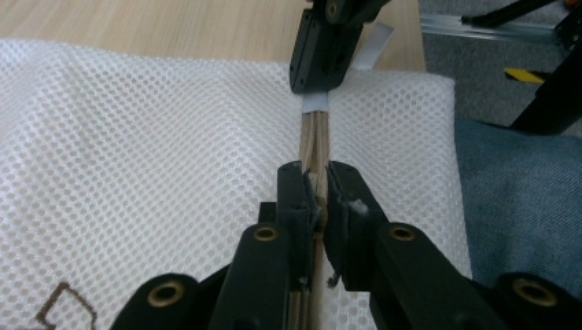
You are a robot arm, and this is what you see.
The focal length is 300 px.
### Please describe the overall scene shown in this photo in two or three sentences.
A white mesh fabric item lies on a light wood-coloured surface, with a narrow tan strip resembling a zipper running along it. Black gripper jaws in the foreground are positioned around the strip, while another black device is at its far end.

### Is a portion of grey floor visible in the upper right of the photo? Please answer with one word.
Yes

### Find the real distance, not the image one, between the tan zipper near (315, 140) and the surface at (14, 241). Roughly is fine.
14 centimeters

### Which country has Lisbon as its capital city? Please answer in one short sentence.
Lisbon is the capital city of Portugal.

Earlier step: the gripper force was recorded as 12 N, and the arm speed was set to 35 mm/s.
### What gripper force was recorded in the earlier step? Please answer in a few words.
12 N

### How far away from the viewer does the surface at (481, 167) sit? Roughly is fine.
19 centimeters

